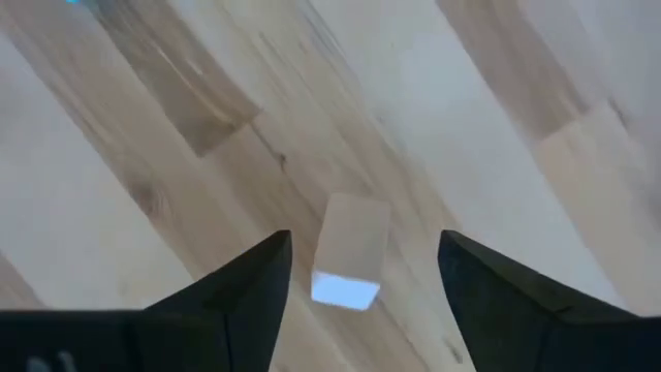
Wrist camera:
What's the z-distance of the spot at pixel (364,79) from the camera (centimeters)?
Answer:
14.5 cm.
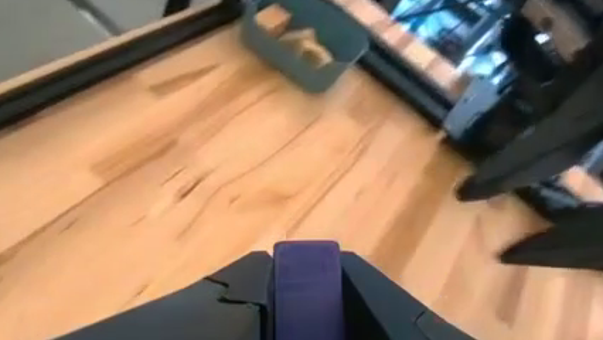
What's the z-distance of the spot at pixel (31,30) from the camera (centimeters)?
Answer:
157.0 cm.
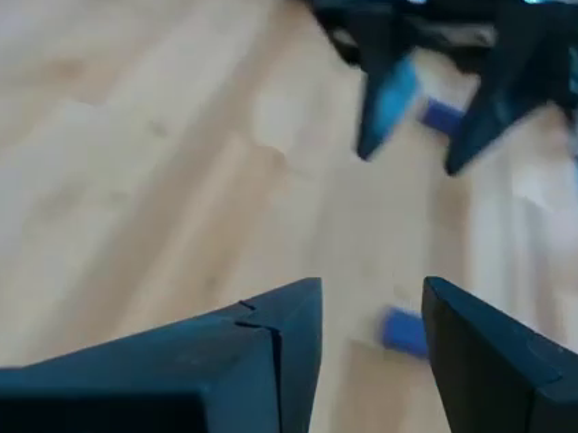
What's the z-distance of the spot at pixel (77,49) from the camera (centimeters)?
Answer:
40.3 cm.
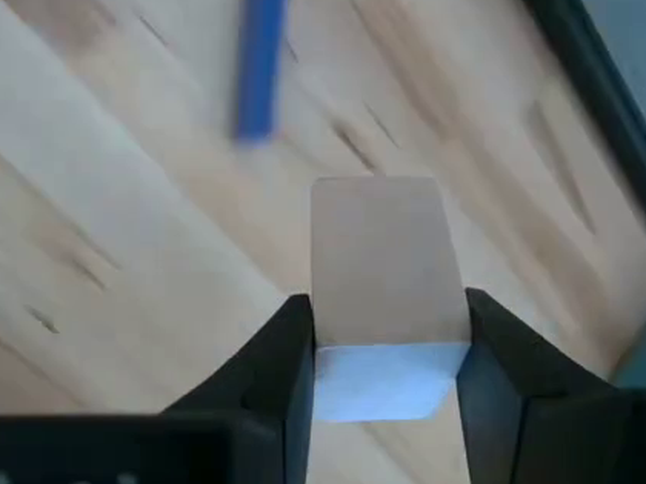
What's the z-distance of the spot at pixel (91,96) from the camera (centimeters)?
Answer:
20.7 cm.
